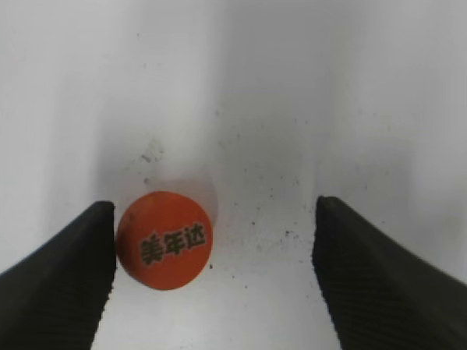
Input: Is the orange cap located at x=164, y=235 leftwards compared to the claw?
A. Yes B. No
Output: A
